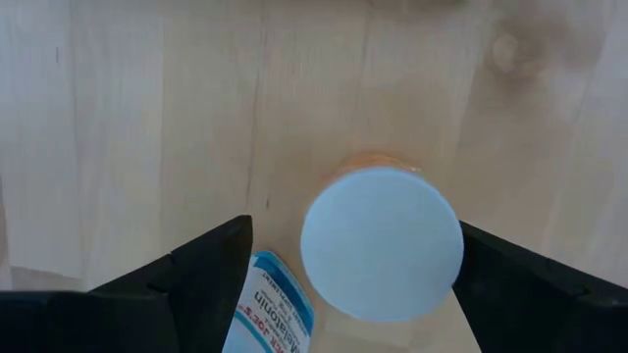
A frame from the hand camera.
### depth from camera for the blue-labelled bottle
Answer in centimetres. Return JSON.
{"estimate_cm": 13.0}

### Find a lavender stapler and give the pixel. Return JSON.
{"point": null}

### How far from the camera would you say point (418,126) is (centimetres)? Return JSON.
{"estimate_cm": 14.4}

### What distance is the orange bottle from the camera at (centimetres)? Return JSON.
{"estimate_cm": 8.6}

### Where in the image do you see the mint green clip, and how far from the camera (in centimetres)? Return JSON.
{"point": null, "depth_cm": null}

